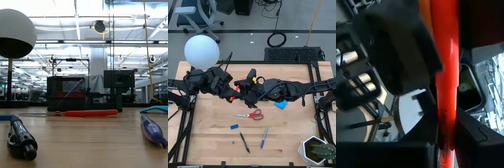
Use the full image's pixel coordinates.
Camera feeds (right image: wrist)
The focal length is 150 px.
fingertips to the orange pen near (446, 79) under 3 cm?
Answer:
nope
